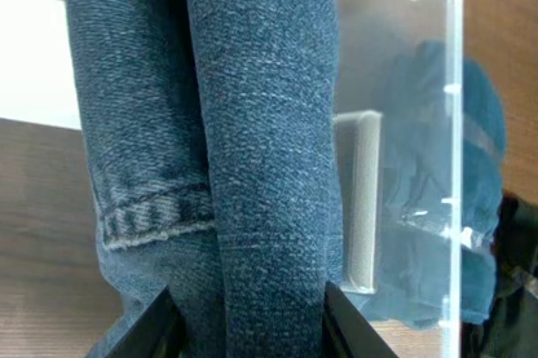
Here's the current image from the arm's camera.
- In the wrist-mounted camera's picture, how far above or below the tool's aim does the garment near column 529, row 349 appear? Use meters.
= down 0.242
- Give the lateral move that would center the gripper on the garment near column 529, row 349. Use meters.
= right 0.239
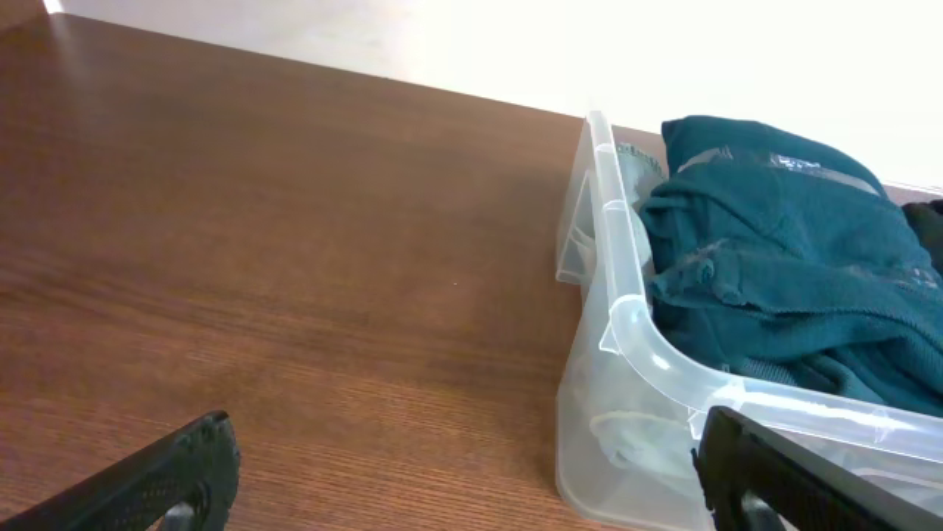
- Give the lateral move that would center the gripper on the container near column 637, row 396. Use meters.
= right 0.053
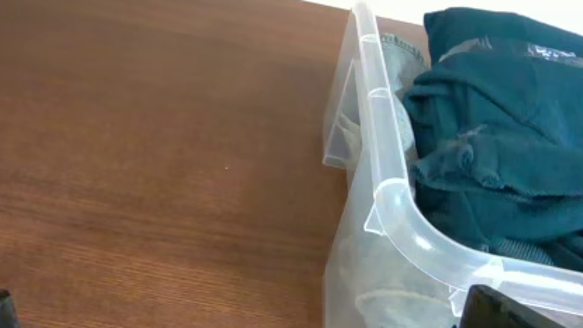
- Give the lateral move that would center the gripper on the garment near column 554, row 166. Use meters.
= right 0.139
